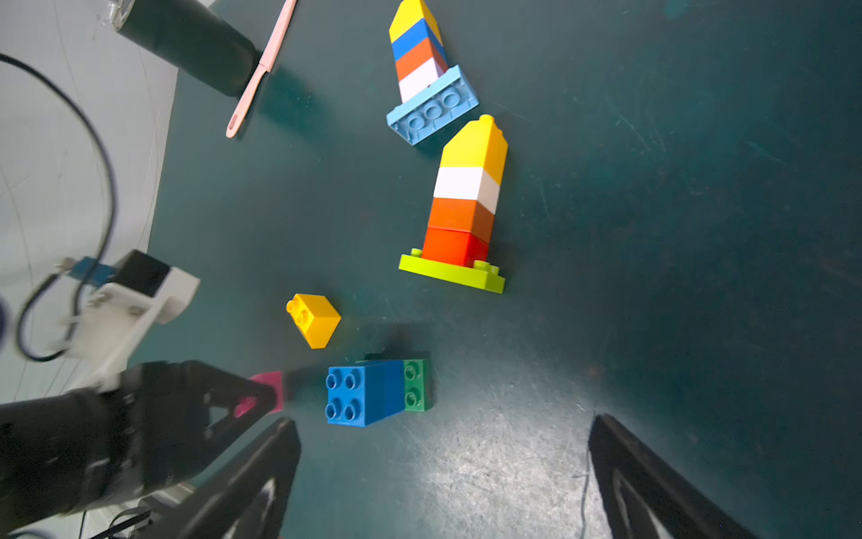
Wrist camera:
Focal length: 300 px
Depth aside, aligning with the light blue brick at pixel 434,106 needs a move of 0 cm left and 9 cm up.
The separation between the fingertips and the lime plate at pixel 451,272 measures 10 cm.
